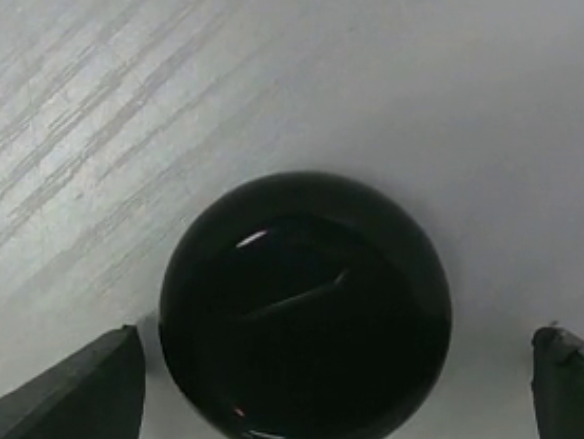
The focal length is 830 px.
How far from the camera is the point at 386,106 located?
146 mm

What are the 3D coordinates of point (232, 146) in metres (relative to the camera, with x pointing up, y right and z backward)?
(0.013, -0.010, -0.149)

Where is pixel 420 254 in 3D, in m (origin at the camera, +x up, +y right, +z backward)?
(-0.006, 0.022, -0.138)

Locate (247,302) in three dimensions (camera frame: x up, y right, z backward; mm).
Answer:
(-14, -7, -138)

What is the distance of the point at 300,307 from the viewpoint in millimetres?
136

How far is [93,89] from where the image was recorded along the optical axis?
0.490ft

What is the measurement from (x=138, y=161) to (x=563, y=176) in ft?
0.250

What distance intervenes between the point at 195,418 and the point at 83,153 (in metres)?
0.053

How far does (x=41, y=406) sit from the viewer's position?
106 mm

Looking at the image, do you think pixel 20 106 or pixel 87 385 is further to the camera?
pixel 20 106

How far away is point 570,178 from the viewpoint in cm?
14.5

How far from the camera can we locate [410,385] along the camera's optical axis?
138mm

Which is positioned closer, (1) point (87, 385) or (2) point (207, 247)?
(1) point (87, 385)

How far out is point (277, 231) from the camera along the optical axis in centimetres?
13.6

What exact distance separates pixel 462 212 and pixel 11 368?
89mm

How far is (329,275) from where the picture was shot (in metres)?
0.135

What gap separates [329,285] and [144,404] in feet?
0.150

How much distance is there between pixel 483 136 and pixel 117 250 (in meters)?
0.069

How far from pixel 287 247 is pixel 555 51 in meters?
0.058

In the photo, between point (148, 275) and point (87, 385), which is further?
point (148, 275)

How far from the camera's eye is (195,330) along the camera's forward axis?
5.50 inches
